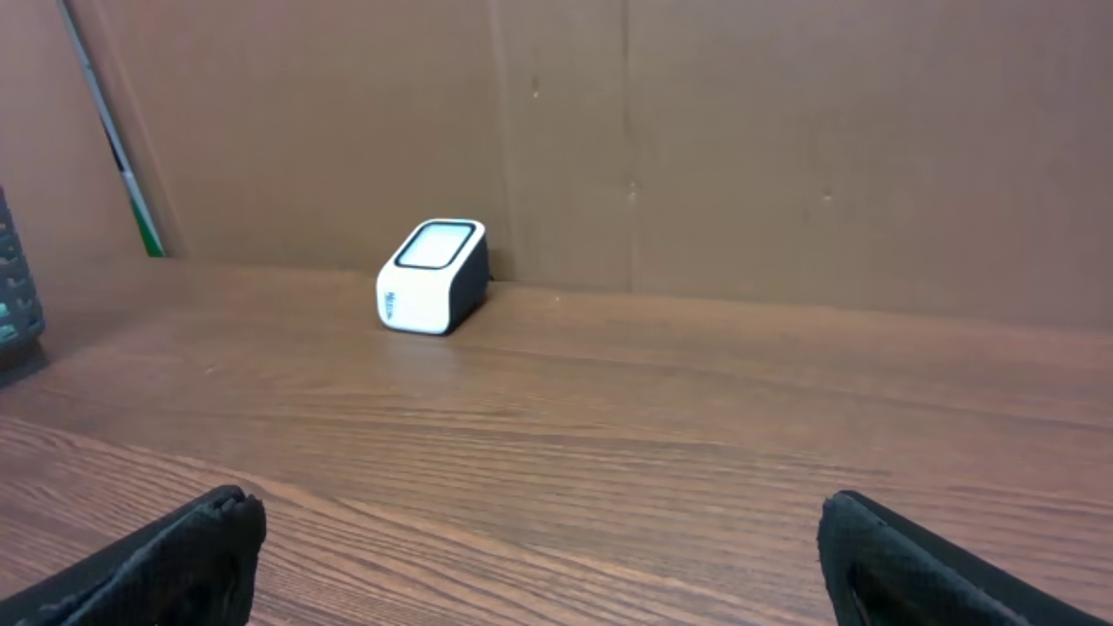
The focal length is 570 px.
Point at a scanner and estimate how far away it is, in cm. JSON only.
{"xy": [432, 275], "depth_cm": 57.6}
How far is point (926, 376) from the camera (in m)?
0.458
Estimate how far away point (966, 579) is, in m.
0.064
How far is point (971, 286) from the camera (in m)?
0.530
